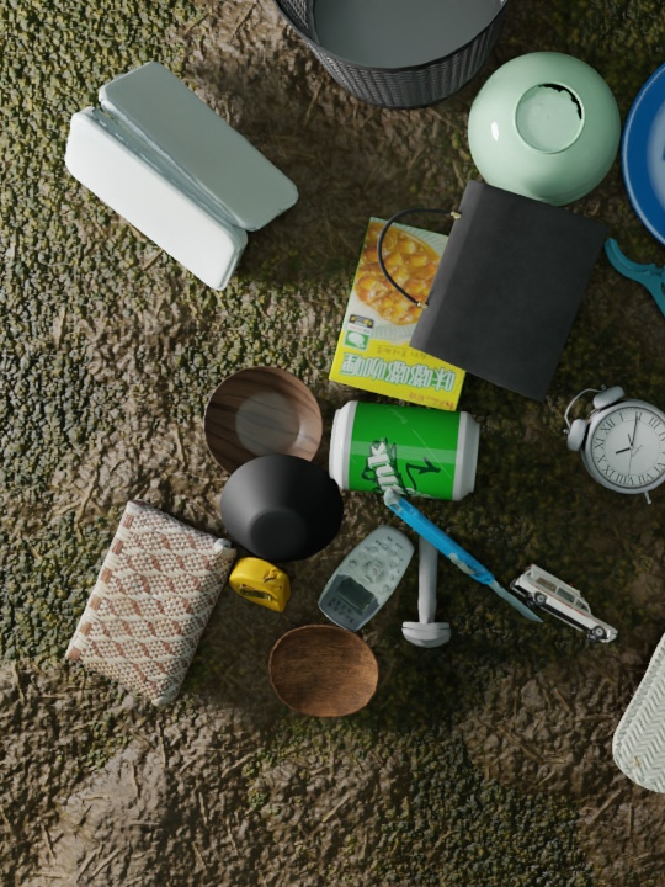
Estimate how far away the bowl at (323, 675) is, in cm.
115.7
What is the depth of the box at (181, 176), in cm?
112.1
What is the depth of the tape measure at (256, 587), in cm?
113.6
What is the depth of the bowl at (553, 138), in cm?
108.0
